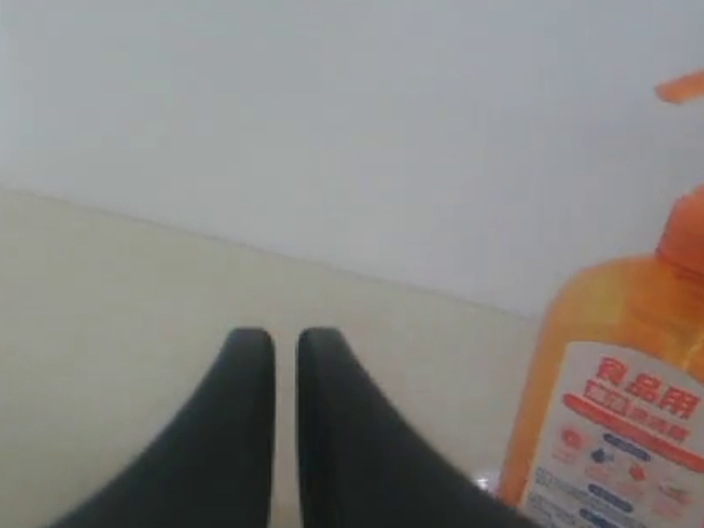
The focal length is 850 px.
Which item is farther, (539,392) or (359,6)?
(359,6)

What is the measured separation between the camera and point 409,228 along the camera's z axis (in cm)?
70.5

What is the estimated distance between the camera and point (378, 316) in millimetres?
678

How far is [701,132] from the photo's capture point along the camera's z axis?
24.86 inches

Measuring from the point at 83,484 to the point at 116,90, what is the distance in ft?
1.153

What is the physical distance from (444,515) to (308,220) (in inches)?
25.50

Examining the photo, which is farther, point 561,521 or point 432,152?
point 432,152

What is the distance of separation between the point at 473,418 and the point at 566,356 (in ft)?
0.875

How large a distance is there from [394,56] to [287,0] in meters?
0.092

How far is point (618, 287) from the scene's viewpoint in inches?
12.81

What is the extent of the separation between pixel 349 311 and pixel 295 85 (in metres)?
0.184

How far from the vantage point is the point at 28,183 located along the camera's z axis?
747 mm

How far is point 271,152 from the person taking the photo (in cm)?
69.3

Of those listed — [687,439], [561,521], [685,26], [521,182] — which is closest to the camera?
[687,439]

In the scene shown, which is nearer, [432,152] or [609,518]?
[609,518]

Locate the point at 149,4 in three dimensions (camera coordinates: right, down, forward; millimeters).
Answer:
(-161, -206, 653)

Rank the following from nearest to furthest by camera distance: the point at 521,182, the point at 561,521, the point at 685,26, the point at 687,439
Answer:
the point at 687,439 → the point at 561,521 → the point at 685,26 → the point at 521,182

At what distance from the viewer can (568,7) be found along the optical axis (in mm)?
605

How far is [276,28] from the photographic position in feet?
2.116

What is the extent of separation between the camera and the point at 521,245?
0.696m

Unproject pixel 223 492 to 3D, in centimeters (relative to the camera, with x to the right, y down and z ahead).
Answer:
(-1.1, 2.0, 7.5)

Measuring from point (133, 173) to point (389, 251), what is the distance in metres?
0.231

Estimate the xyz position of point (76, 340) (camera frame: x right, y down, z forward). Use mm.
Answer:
(-188, 52, 575)
